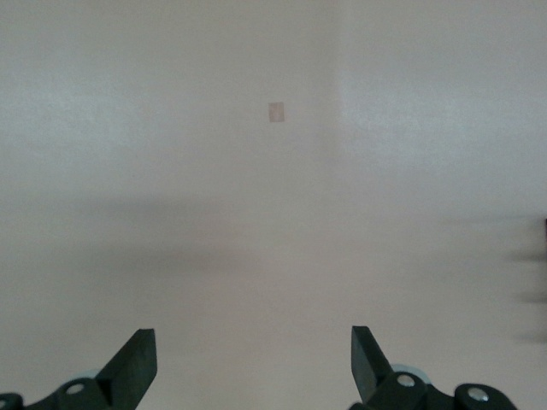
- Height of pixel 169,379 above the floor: 0.0 cm
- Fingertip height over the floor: 38.4 cm
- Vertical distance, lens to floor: 53.7 cm
